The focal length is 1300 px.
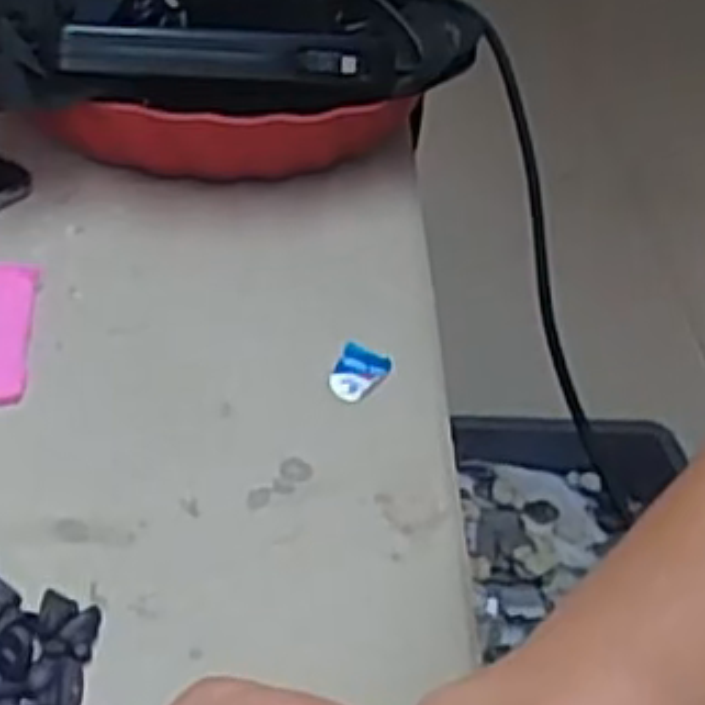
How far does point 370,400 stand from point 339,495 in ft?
0.174

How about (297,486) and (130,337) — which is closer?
(297,486)

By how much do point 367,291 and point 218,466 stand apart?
5.04 inches

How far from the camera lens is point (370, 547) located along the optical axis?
442 mm

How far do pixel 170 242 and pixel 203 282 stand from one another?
3.2cm

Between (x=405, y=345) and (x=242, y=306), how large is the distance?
0.221 ft

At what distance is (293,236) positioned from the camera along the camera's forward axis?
1.918 feet

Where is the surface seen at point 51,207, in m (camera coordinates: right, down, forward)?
(-0.132, -0.063, 0.558)

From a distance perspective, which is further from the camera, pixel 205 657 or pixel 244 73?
pixel 244 73

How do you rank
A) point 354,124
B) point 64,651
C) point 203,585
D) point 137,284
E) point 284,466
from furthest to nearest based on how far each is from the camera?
point 354,124
point 137,284
point 284,466
point 203,585
point 64,651

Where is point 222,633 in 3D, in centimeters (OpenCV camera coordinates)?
(-4.0, 8.4, 40.3)

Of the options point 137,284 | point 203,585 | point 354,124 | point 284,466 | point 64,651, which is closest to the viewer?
point 64,651

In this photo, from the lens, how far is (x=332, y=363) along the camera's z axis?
0.512m

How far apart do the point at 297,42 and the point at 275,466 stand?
205mm

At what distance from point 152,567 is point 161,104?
22.3 centimetres

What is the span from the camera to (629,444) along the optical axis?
4.959 feet

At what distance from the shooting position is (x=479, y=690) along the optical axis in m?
0.306

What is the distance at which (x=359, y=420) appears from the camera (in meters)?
0.490

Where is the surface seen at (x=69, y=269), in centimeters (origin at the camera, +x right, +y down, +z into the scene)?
(-11.6, -3.4, 52.5)

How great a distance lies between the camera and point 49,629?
1.256 feet

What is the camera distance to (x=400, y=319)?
1.759ft

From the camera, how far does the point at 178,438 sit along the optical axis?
463mm

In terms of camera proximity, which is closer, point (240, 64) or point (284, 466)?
point (284, 466)
